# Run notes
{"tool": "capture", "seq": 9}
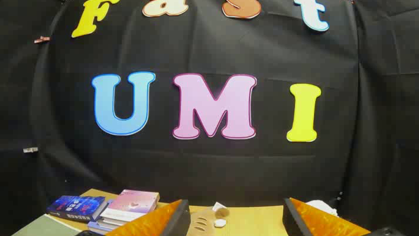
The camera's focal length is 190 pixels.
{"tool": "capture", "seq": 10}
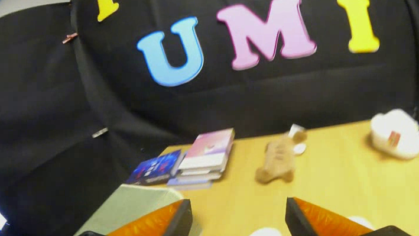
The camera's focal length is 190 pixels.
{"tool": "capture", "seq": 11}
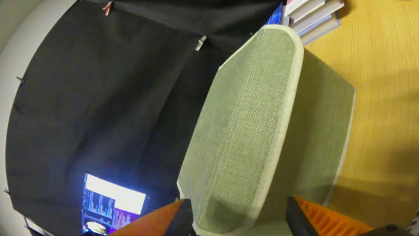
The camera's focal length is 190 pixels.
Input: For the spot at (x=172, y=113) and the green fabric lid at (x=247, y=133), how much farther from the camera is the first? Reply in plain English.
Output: by 87.0 cm
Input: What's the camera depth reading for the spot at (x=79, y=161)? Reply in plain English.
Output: Looks like 91.4 cm.
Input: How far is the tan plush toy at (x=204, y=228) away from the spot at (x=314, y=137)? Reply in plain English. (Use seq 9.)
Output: I'd say 68.1 cm.
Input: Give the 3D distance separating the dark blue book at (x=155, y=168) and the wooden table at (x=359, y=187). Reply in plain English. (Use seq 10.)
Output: Around 71.8 cm, point to point.
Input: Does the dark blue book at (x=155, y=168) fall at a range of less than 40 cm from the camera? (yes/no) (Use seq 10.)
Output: No
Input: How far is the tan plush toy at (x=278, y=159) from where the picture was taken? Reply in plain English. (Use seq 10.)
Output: Estimated at 54.5 cm.
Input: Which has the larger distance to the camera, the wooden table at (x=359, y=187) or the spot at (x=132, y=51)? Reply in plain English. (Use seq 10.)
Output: The spot at (x=132, y=51), it's more distant.
